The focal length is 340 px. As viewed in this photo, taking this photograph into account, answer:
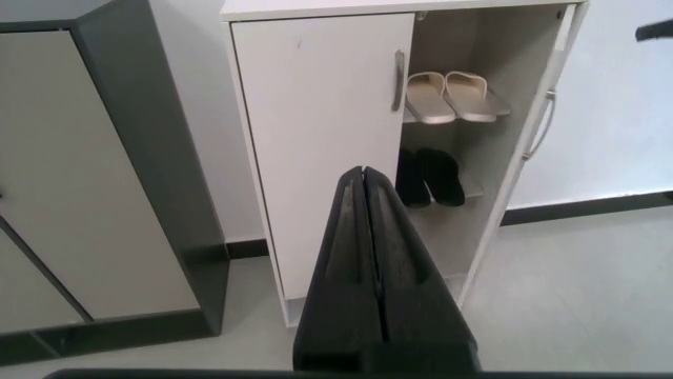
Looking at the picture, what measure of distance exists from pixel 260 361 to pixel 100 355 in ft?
1.284

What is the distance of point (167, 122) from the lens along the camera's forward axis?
65.6 cm

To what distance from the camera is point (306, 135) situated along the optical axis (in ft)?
1.769

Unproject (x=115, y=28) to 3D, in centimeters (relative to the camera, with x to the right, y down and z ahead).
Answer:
(-31.6, -23.7, 48.6)

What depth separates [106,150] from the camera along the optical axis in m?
0.502

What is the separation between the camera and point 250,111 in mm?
504

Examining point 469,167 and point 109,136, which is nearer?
point 109,136

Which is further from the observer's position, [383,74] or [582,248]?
[582,248]

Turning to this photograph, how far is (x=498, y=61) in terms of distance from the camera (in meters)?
0.647

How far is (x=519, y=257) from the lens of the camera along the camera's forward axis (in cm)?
102.3

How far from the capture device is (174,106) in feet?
2.265

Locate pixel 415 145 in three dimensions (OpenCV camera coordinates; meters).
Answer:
(0.207, -0.125, 0.889)

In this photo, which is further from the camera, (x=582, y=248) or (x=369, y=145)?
(x=582, y=248)

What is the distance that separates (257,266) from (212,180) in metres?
0.293

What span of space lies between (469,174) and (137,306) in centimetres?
79.4

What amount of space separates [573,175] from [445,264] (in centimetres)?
55.2

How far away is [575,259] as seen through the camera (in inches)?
40.09

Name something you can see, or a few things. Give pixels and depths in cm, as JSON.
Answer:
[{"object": "cabinet", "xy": [314, 116], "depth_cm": 52.0}]
